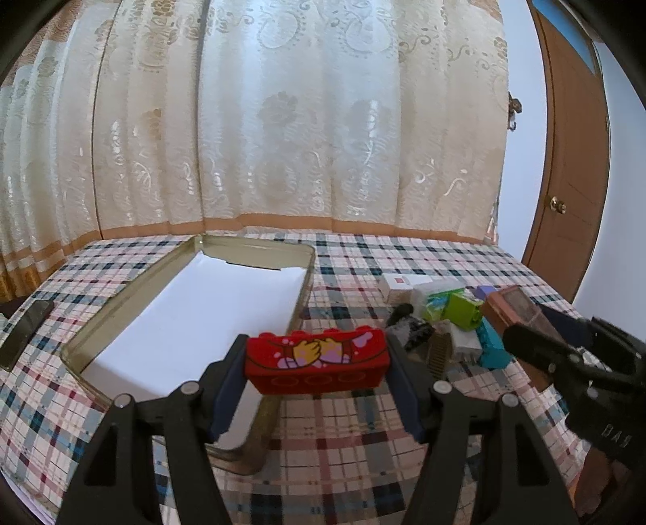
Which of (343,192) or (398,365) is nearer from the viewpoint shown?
(398,365)

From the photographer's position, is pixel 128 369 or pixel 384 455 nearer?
pixel 384 455

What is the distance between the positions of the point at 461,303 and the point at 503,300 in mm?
137

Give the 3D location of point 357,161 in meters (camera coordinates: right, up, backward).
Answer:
(0.084, 0.237, -0.466)

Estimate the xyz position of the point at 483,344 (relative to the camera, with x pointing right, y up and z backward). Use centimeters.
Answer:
(19.0, -7.7, -22.5)

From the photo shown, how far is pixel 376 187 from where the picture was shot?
497mm

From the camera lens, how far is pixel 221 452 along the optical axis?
10.2 cm

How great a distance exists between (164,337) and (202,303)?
7.0 centimetres

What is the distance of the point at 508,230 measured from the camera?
64.3 centimetres

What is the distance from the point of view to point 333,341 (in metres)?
0.106

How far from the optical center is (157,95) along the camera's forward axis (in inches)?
12.90

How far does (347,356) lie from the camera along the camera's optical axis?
101 millimetres

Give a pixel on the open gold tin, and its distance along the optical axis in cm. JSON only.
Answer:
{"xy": [257, 433], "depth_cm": 12.2}

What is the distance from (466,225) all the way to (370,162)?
322 millimetres

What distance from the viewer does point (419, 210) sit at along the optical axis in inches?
21.03

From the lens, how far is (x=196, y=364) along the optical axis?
0.670 ft

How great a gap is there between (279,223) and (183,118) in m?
0.316

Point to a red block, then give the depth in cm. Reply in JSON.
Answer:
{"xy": [318, 360], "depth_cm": 10.0}

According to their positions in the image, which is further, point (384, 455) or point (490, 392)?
point (490, 392)
